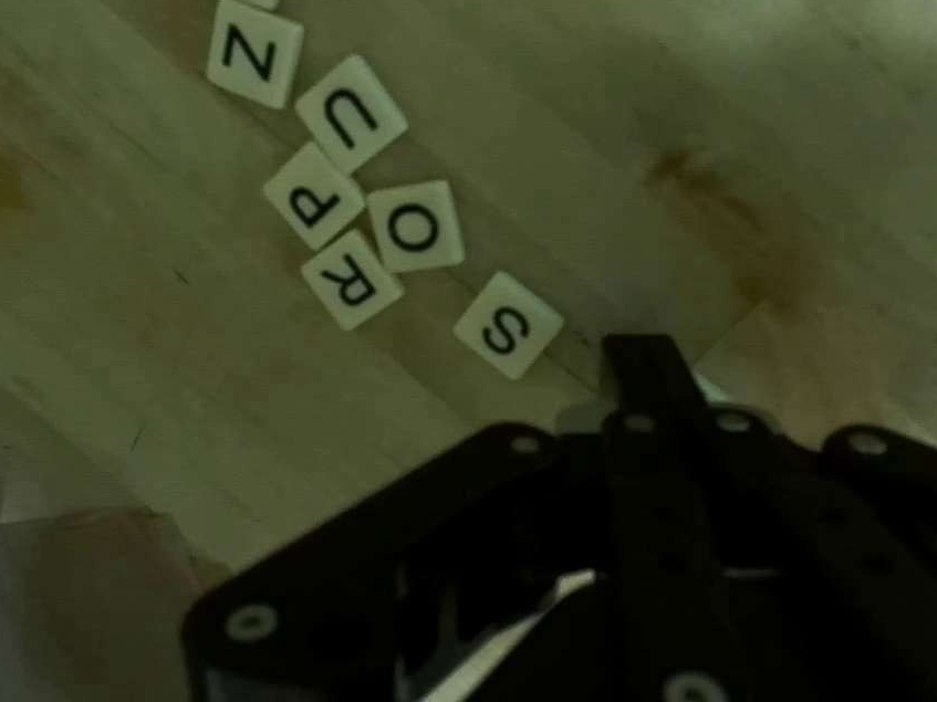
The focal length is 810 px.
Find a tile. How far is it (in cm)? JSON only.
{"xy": [351, 114], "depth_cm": 17.1}
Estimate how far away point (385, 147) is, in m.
0.175
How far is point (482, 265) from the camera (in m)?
0.179
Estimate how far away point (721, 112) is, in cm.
15.4
